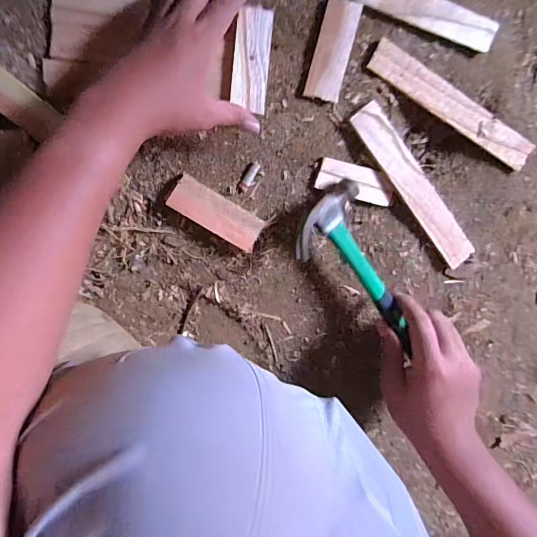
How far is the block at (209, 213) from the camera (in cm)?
43.5
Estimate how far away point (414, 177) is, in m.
0.455
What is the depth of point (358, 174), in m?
0.446
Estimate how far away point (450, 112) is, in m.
0.445
